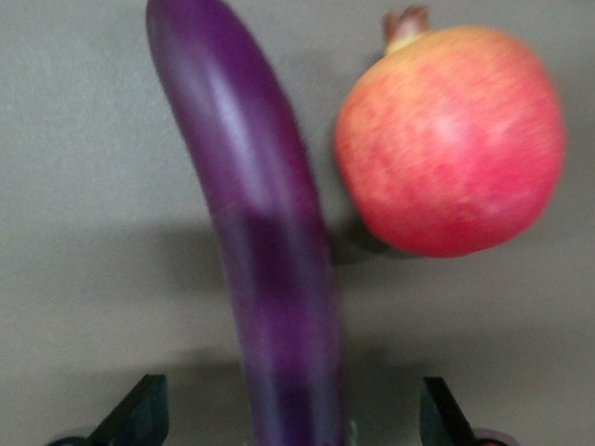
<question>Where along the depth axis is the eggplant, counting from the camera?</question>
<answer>150mm.</answer>
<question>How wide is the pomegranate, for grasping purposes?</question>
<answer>76mm.</answer>
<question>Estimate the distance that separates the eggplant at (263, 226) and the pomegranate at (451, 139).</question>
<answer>67mm.</answer>
